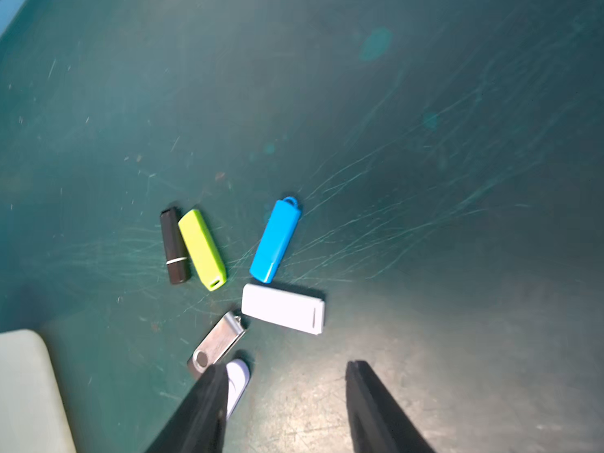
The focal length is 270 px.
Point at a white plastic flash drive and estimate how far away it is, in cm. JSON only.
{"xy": [284, 308], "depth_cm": 18.1}
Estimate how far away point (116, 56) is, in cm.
27.4
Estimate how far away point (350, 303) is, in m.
0.166
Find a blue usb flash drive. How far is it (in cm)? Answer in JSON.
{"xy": [287, 213], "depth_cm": 17.8}
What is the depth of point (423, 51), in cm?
15.3
